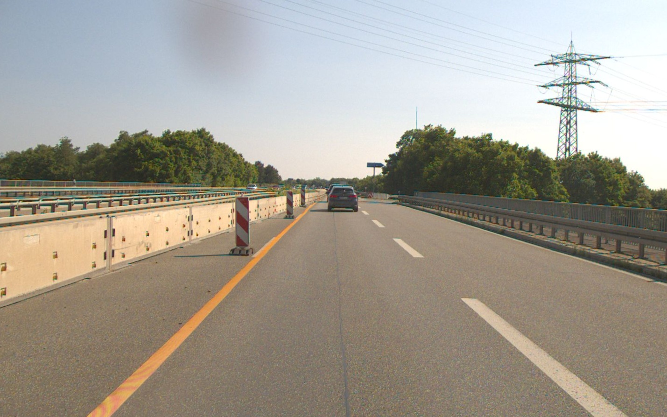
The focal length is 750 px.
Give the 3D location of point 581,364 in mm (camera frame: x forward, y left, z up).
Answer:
(6645, -2184, -1315)

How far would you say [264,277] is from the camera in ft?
40.4

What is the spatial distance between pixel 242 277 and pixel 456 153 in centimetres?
5124

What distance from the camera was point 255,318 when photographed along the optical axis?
8557 mm

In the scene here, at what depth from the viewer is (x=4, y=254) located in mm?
8999

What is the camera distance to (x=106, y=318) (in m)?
8.58

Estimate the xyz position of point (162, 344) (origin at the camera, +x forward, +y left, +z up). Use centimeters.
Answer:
(716, 160, -121)

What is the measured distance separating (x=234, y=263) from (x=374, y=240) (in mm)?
7409

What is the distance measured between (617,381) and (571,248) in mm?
13194

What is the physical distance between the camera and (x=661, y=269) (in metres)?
13.6

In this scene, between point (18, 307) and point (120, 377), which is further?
point (18, 307)

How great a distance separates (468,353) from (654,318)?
3313 mm

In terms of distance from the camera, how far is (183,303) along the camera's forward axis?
31.4 feet

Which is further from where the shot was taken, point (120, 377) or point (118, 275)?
point (118, 275)

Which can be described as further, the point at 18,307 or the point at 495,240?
the point at 495,240

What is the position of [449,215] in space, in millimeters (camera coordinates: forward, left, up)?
(38268, -5882, -348)

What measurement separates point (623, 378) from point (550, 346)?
50.9 inches

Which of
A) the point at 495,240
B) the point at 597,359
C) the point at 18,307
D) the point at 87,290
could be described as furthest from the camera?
the point at 495,240

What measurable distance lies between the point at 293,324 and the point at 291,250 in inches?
370

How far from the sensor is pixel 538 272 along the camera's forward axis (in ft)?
45.7

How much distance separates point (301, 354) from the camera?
6766 mm

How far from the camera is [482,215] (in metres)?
33.8

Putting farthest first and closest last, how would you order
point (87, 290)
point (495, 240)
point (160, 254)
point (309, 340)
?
point (495, 240), point (160, 254), point (87, 290), point (309, 340)
